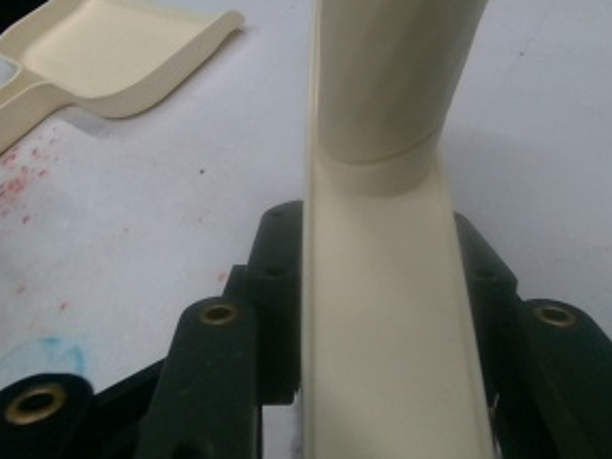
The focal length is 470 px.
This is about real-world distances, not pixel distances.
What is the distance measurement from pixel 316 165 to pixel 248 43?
0.218 metres

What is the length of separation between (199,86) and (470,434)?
0.250 metres

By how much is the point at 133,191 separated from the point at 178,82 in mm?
78

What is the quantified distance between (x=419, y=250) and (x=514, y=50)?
0.595ft

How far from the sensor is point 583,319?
0.069 m

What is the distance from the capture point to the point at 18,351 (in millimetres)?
193

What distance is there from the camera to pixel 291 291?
3.21 inches

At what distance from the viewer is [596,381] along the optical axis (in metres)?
0.057

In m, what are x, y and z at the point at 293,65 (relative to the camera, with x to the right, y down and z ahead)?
(-0.007, -0.092, 0.259)

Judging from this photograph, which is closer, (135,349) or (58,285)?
(135,349)

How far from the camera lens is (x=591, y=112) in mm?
185

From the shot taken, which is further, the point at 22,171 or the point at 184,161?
the point at 22,171

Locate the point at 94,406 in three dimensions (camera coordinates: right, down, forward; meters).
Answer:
(-0.028, 0.024, 0.062)

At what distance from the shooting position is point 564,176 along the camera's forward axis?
0.561ft

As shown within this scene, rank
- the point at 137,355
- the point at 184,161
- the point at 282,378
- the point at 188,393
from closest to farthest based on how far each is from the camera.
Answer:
the point at 188,393, the point at 282,378, the point at 137,355, the point at 184,161

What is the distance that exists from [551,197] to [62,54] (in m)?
0.335

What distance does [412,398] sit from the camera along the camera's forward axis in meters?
0.069

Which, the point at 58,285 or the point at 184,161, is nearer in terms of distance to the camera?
the point at 58,285

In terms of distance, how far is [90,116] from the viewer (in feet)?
0.929

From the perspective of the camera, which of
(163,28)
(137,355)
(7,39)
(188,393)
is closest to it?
(188,393)

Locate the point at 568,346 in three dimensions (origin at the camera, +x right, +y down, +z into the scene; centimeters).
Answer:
(3.7, 1.6, 6.3)

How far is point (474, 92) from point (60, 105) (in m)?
0.246

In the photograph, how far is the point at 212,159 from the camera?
230mm
